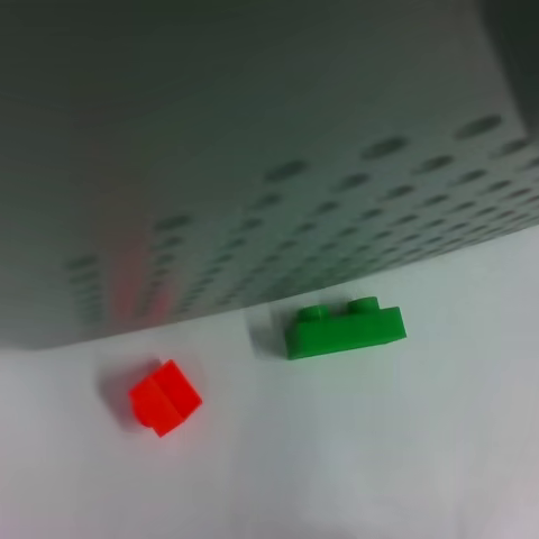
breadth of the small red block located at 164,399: 18 mm.
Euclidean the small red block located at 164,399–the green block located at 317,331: 48 mm.
